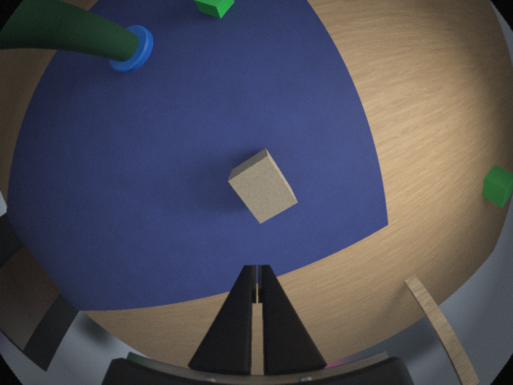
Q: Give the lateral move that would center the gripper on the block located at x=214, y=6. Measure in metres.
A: 0.060 metres left
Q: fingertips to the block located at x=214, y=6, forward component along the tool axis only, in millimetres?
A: 157 millimetres
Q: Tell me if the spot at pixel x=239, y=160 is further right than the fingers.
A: no
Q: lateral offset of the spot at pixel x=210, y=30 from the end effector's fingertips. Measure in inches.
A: 2.9 inches left
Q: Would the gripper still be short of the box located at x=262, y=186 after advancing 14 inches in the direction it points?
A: no
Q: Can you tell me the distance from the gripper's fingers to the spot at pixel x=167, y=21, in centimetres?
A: 38.2 centimetres
